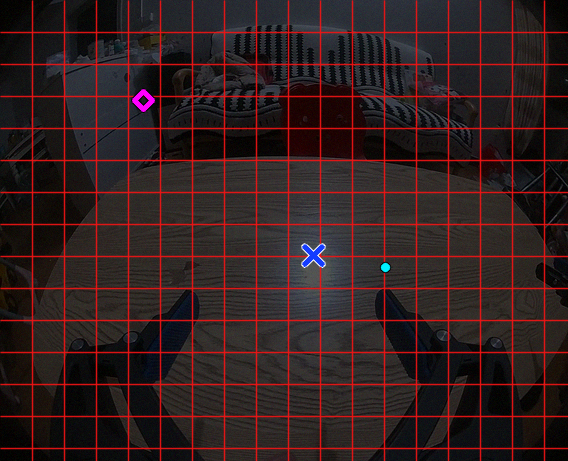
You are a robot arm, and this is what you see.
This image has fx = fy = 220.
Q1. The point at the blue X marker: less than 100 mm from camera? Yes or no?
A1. no

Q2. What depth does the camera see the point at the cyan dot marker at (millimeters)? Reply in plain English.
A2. Roughly 253 mm.

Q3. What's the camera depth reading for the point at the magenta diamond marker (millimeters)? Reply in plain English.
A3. I'd estimate 1079 mm.

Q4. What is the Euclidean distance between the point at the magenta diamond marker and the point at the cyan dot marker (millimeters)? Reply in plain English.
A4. About 1679 mm, straight-line.

